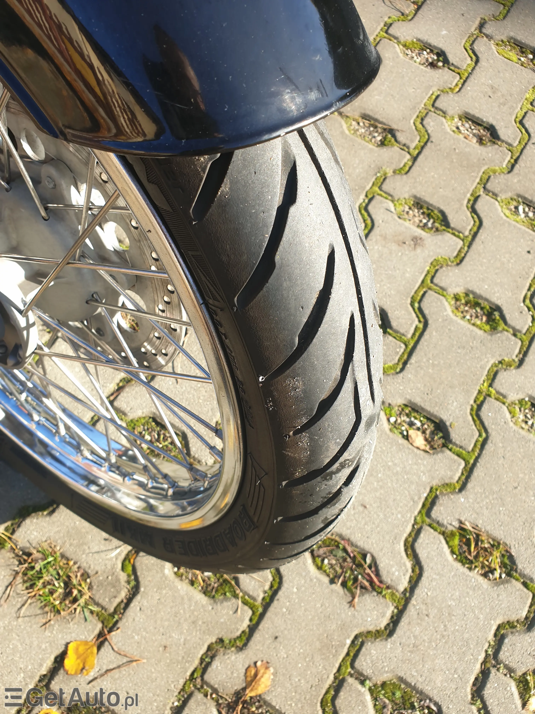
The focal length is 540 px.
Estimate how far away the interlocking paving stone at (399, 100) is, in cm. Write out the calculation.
Edge pixels: (444, 68), (401, 144)
Real size ≈ 15.8 cm
Apparent size = sqrt((444 - 401)^2 + (144 - 68)^2) = 87 px
Depth = focal length * real size / apparent size = 540 * 15.8 / 87 = 98.1 cm
